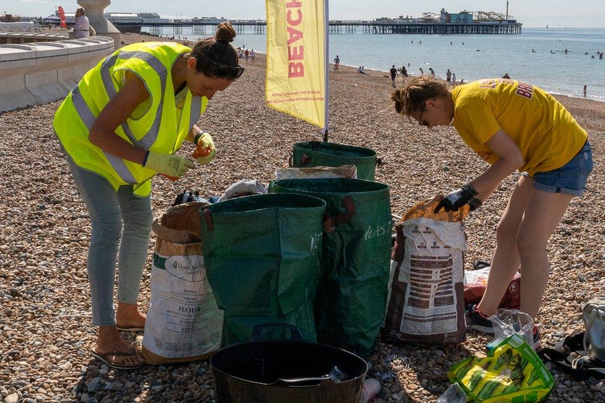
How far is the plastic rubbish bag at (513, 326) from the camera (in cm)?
295.1
